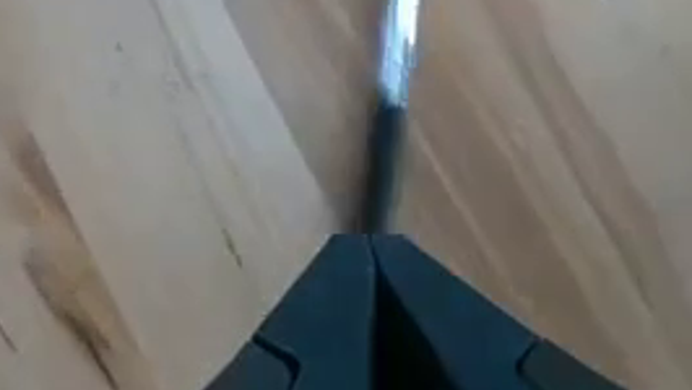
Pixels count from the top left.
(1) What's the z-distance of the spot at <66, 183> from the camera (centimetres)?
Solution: 16.0 cm.
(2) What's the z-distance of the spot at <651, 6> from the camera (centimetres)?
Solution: 16.5 cm.
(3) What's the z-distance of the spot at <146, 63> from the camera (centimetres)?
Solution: 16.1 cm.
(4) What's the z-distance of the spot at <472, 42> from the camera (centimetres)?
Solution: 16.4 cm.
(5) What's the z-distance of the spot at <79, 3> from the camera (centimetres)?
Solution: 16.0 cm.
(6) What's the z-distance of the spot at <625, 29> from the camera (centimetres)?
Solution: 16.5 cm.
